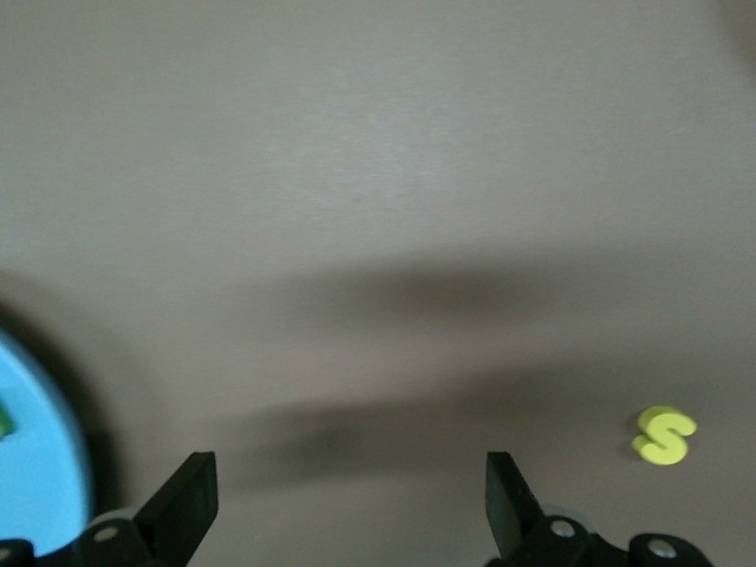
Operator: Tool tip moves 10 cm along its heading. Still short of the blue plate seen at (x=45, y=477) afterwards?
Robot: No
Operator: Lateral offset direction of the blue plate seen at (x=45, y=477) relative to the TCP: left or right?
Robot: left
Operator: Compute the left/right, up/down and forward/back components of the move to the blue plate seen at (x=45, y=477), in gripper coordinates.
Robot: Left: 15.1 cm, down: 3.3 cm and forward: 5.1 cm
